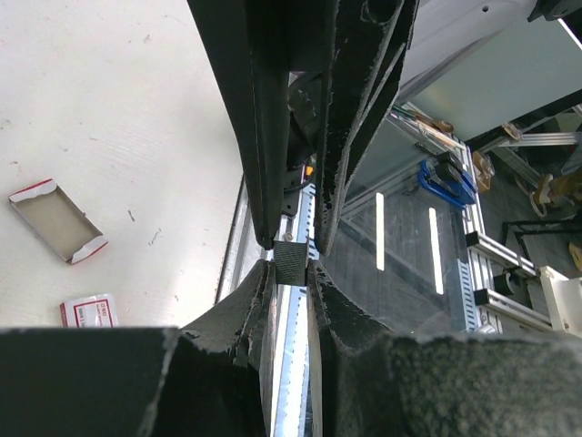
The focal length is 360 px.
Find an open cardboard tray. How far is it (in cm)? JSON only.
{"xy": [57, 218], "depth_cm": 31.9}
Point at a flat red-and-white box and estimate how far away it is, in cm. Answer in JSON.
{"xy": [90, 311], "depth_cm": 29.5}
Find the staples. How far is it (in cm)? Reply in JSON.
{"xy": [291, 262], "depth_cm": 13.0}
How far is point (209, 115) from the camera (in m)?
0.47
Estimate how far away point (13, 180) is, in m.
0.31
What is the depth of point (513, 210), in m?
2.72
